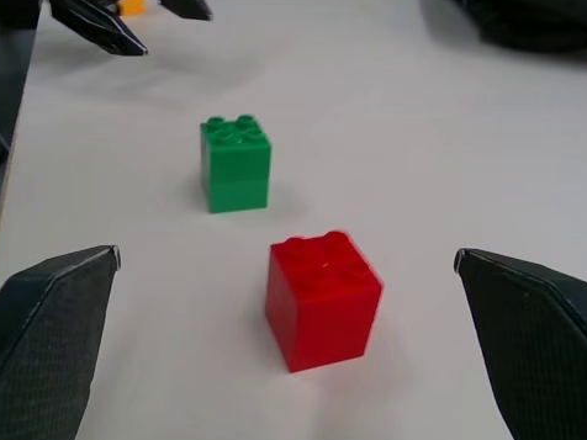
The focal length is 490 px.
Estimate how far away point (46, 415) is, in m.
0.067
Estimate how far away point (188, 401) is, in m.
0.166
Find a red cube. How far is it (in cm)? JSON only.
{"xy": [323, 287], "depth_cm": 16.2}
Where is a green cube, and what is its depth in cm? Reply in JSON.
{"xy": [236, 148], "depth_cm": 23.5}
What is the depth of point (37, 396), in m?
0.065
